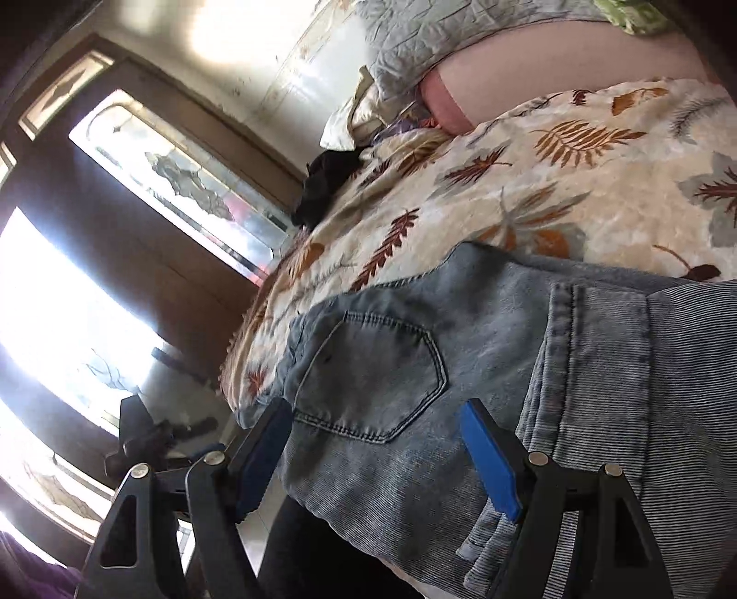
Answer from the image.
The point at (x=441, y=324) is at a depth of 0.226 meters.
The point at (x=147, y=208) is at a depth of 0.818 meters.
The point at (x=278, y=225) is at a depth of 1.215 meters.
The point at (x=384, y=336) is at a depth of 0.243 meters.
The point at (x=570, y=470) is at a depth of 0.064 meters.
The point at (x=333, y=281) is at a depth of 0.450 meters.
